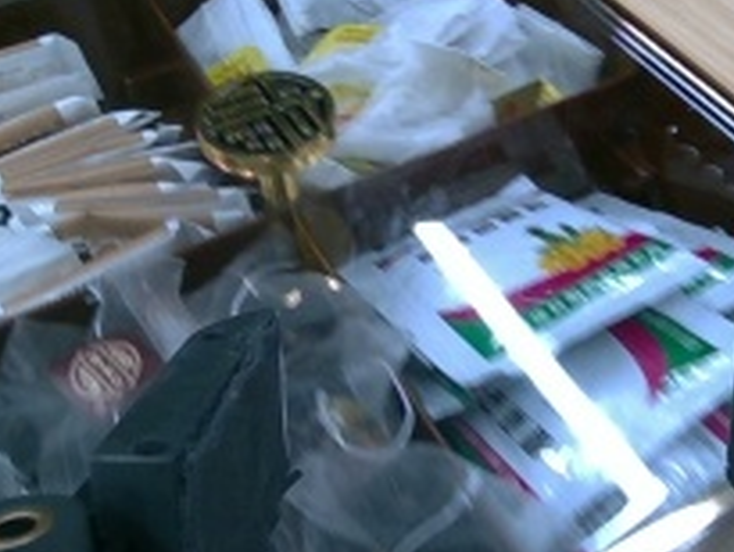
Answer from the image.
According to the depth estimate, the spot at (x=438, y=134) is 22.7 centimeters from the camera.
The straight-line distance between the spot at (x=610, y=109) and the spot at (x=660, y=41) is 2.5 centimeters.
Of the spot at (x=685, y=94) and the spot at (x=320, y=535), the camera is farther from the spot at (x=685, y=94).
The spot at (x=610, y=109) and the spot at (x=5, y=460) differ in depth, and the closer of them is the spot at (x=5, y=460).
